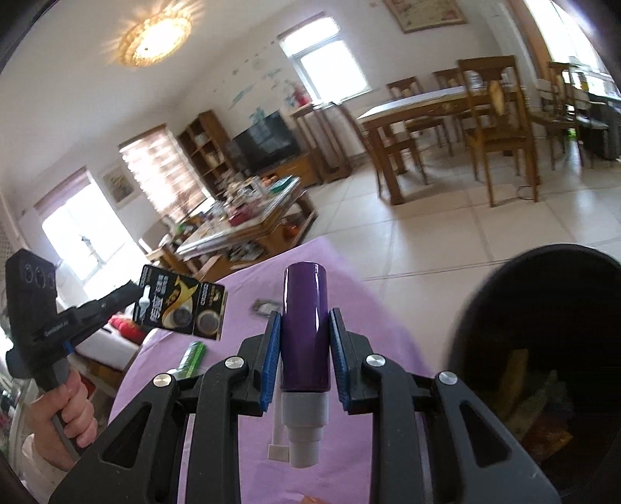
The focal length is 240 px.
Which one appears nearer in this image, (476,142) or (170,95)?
(476,142)

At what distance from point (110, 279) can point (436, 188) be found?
391.8 centimetres

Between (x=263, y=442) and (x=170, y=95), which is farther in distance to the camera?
(x=170, y=95)

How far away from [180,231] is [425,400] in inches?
138.27

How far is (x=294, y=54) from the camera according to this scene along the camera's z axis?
2415mm

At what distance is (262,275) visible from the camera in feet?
1.406

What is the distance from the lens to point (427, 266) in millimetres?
1185

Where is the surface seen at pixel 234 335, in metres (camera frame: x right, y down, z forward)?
(-0.105, 0.114, 0.336)

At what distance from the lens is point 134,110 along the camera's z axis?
8.420ft

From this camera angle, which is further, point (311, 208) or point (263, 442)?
point (311, 208)

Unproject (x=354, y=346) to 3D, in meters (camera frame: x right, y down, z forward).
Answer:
(0.019, 0.033, 0.086)

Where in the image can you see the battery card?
[180,308]

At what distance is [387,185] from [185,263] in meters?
2.376

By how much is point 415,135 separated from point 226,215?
2.605 metres

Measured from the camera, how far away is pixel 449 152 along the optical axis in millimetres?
2098

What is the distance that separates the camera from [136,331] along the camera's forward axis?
0.903 m

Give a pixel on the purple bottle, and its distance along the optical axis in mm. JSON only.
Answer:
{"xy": [305, 330], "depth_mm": 103}

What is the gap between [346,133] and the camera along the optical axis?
2.917 metres

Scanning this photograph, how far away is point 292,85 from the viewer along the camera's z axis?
2727 mm

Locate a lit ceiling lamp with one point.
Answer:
(155,35)
